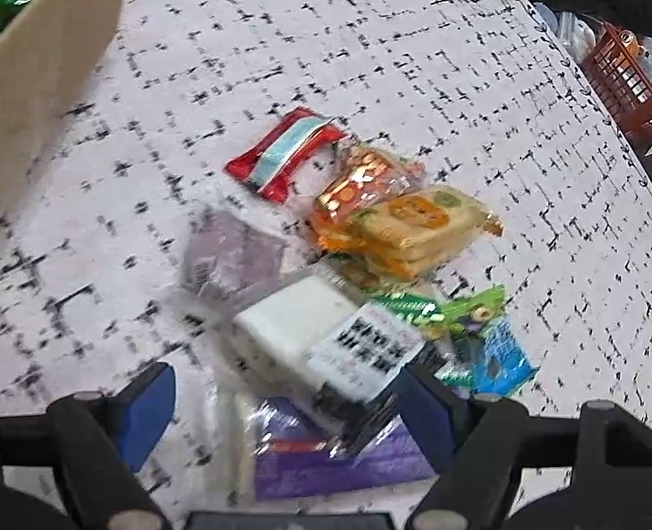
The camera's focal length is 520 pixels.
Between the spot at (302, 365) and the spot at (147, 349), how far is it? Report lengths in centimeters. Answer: 6.7 cm
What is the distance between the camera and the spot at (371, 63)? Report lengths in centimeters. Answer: 34.0 cm
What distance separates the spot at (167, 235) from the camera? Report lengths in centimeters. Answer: 22.8 cm
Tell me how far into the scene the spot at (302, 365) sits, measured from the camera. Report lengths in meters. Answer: 0.184 m
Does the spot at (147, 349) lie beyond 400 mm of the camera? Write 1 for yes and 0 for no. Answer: 0
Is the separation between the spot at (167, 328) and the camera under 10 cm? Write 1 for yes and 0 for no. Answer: 0
